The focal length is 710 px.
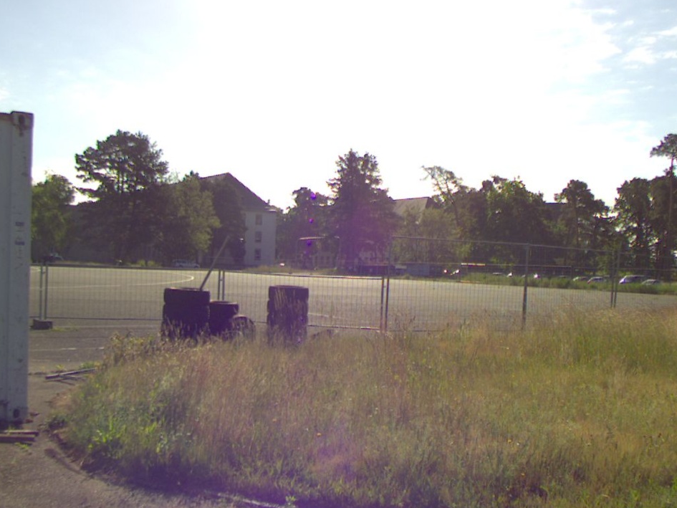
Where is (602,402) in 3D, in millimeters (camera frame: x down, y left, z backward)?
(1365, -2499, -6853)

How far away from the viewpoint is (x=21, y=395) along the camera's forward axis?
7.02 meters

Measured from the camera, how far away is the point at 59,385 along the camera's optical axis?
7624mm

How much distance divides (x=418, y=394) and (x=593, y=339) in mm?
5055

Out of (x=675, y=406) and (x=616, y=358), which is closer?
(x=675, y=406)

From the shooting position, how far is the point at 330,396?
6862mm

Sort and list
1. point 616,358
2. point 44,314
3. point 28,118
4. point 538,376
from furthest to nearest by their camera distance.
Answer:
1. point 44,314
2. point 616,358
3. point 538,376
4. point 28,118

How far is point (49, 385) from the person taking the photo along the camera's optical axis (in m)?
7.60

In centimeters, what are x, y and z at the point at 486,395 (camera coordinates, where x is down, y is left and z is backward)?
(130, -140, -680)

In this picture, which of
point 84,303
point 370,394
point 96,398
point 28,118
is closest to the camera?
point 28,118

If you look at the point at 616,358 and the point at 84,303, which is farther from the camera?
the point at 84,303

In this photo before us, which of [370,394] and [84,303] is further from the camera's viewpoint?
[84,303]

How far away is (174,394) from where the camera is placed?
5742 mm

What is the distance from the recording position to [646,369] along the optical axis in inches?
371

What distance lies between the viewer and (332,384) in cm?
733

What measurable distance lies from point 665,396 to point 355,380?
122 inches

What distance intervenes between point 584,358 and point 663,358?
119cm

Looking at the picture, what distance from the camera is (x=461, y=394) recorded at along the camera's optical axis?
6179mm

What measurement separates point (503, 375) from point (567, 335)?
3240 mm

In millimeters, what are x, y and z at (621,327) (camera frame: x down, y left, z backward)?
(1070, -4214, -10854)

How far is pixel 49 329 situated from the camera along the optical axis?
40.7ft

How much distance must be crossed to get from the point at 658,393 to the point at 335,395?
11.3 ft

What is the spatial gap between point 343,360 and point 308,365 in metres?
1.33
